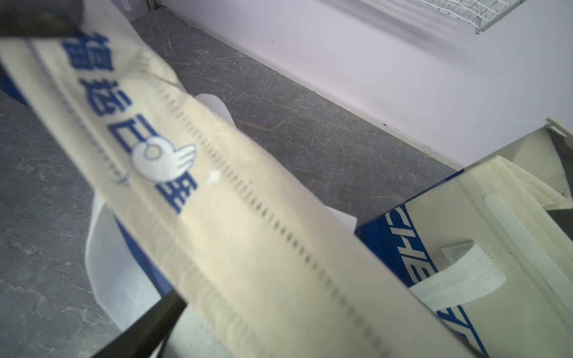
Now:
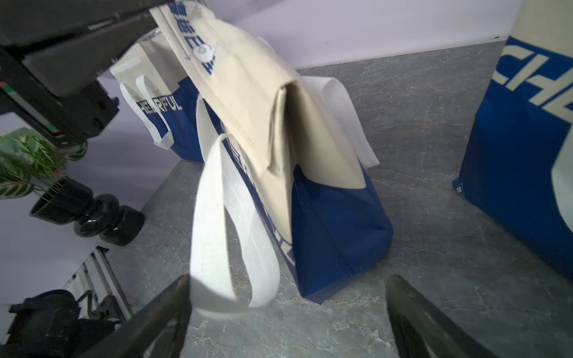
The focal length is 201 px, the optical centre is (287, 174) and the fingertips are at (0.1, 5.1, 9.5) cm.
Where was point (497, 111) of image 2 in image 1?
[380, 235]
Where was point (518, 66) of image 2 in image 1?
[400, 225]
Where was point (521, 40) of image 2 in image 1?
[409, 215]
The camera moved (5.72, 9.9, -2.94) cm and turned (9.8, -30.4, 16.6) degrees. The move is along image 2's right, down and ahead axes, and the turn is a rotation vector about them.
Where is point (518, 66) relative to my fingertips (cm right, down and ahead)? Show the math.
In image 1: (400, 225)
Lens distortion: small
With the camera's turn undone = (400, 225) rotated by (-9.8, 30.4, -16.6) degrees = (686, 231)
Disparity in x = 686 − 518 = 168 px
Pixels from centre = 686 − 287 = 399 px
Depth = (focal length × move right − pixels from centre × move ahead) / disparity = (201 × 5.72 − 399 × (-2.94)) / 168 = (1149.72 − (-1173.06)) / 168 = 2322.78 / 168 = 13.8 cm
Right of the camera ≈ 15.9 cm
Down from the camera ≈ -6.9 cm
Offset = (right, down, depth) − fingertips = (15.9, -6.9, 13.8) − (0.1, 5.1, 9.5) = (15.8, -12.0, 4.3) cm
Would the fingertips close on that exact spot? no
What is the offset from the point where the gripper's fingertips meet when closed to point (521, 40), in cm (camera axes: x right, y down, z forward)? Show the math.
In image 1: (409, 215)
Lens distortion: small
With the camera's turn undone = (409, 215) rotated by (-9.8, 30.4, -16.6) degrees = (703, 208)
Disparity in x = 703 − 521 = 182 px
Pixels from centre = 703 − 287 = 416 px
Depth = (focal length × move right − pixels from centre × move ahead) / disparity = (201 × 5.72 − 416 × (-2.94)) / 182 = (1149.72 − (-1223.04)) / 182 = 2372.76 / 182 = 13.0 cm
Right of the camera ≈ 15.2 cm
Down from the camera ≈ -8.1 cm
Offset = (right, down, depth) − fingertips = (15.2, -8.1, 13.0) − (0.1, 5.1, 9.5) = (15.1, -13.2, 3.5) cm
Would the fingertips close on that exact spot? no
